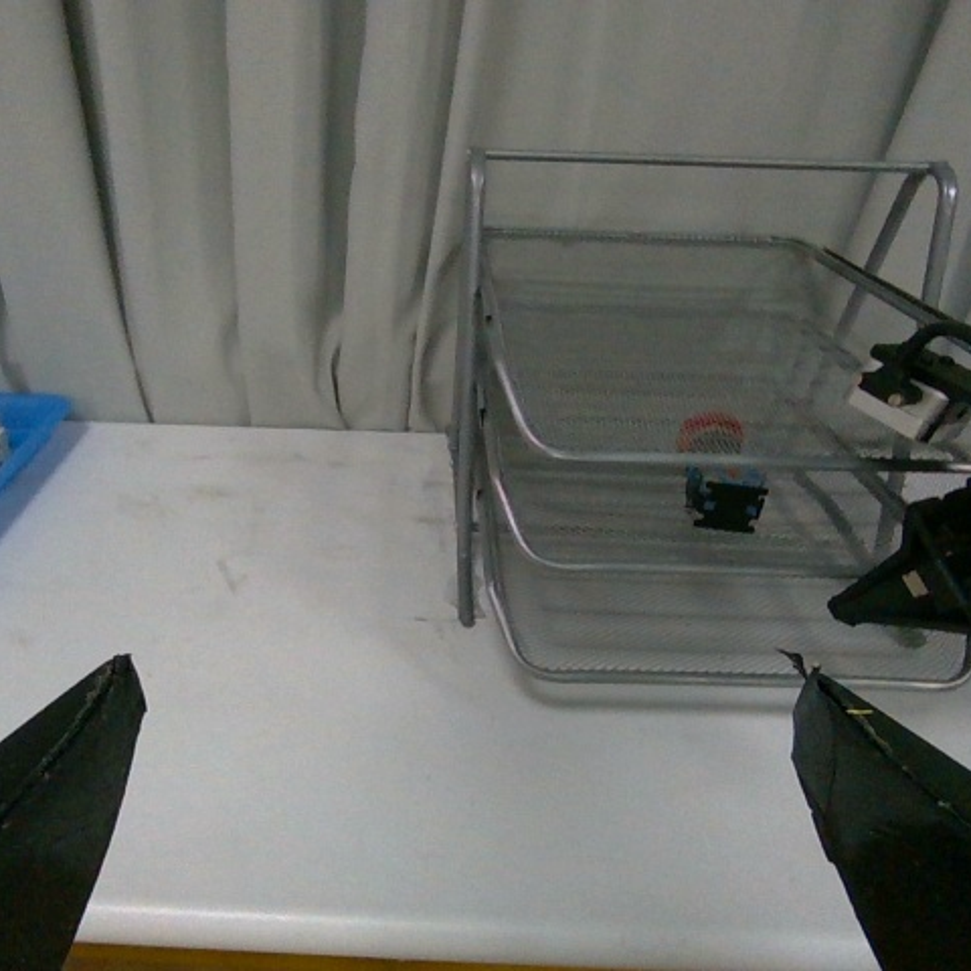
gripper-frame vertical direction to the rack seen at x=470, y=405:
Down.
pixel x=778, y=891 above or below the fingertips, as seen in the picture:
Below.
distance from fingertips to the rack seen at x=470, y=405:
40.4 centimeters.
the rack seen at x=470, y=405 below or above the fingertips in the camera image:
Above.
